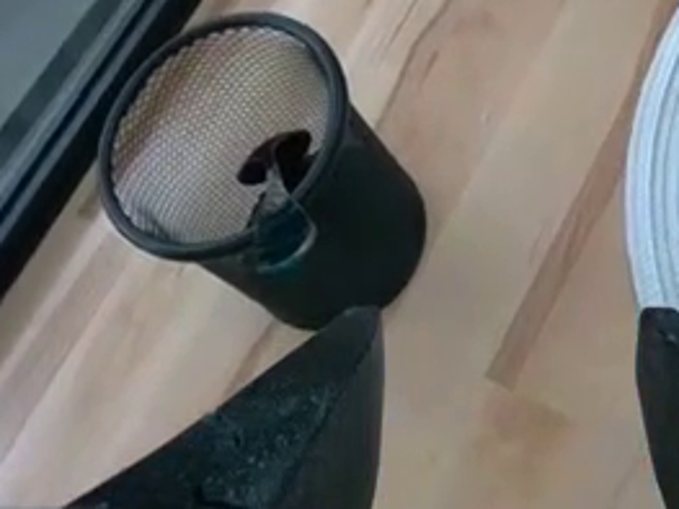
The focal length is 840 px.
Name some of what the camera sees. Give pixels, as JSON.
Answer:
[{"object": "black mesh cup", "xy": [256, 166]}]

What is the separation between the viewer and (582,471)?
289 mm

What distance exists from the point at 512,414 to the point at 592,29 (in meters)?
0.166

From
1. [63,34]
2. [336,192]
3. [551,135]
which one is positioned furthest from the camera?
[63,34]

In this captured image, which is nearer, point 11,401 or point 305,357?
point 305,357

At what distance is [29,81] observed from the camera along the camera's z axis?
1761mm

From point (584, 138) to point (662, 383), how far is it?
0.253m

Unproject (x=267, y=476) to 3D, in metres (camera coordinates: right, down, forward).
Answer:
(-0.005, 0.017, 0.066)

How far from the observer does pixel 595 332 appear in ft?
0.993

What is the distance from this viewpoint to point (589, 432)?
0.292 meters

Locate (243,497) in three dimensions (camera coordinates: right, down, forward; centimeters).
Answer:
(-0.7, 1.7, 6.3)

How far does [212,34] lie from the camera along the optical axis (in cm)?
29.8

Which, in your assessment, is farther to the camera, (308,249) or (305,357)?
(308,249)

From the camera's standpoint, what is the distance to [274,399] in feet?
0.261

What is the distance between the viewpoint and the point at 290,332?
0.353 meters

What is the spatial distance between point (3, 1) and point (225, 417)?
6.640 feet

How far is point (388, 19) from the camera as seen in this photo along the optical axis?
0.389m
